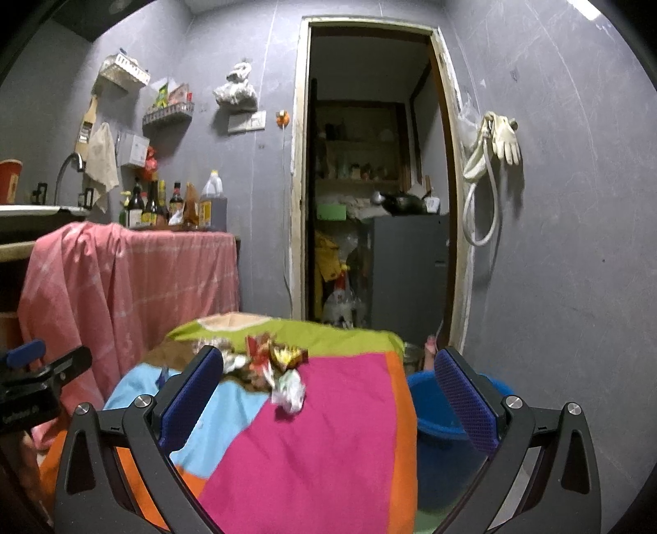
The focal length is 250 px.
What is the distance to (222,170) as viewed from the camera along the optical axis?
0.935 m

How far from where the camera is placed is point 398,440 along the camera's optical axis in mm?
241

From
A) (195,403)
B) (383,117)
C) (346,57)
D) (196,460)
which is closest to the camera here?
(195,403)

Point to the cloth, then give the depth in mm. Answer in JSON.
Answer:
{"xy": [329, 444], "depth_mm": 233}

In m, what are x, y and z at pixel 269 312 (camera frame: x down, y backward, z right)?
(0.157, -1.006, -0.231)

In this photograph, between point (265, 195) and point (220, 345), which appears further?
point (265, 195)

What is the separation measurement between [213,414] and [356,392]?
0.647 feet

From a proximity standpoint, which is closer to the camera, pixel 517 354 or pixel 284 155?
pixel 517 354

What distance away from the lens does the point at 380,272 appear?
1327mm

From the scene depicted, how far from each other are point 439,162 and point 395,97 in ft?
3.224

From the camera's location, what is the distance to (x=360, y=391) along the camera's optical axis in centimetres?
33.4

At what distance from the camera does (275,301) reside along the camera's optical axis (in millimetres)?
1001

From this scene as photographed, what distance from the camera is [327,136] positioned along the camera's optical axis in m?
2.116

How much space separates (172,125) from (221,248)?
2.514 ft

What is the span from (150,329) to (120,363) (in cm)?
14.4

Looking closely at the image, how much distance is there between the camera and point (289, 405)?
279mm

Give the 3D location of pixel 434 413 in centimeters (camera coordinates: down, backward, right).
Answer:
(35.7, -53.1, 27.7)

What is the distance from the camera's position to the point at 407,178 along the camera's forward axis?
2.058 metres
